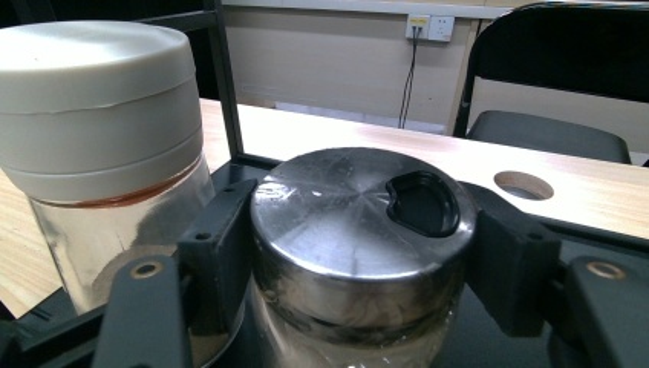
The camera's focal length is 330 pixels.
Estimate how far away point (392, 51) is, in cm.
143.8
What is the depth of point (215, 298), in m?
0.070
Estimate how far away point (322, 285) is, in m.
0.063
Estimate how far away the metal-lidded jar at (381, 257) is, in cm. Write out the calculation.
Real span ≈ 4.6 cm
Opposite edges: (253, 257), (466, 257)
Span in the image = 466 - 253 = 213 px
Depth = focal length × real span / span in the image = 330 × 4.6 / 213 = 7.1 cm
